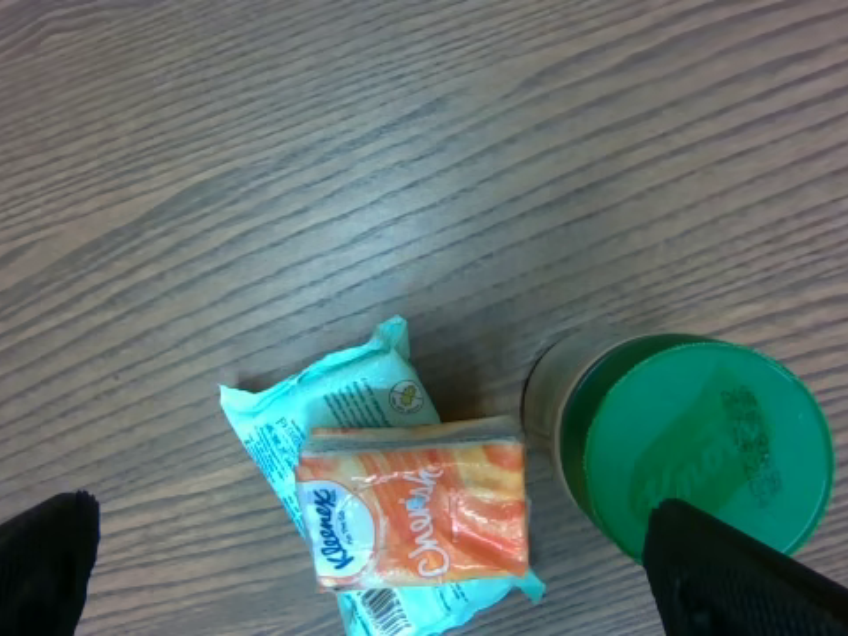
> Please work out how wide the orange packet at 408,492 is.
Maybe 0.073 m.
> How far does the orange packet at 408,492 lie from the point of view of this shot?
Around 0.187 m.
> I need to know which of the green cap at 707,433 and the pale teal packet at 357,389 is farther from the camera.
The pale teal packet is the more distant one.
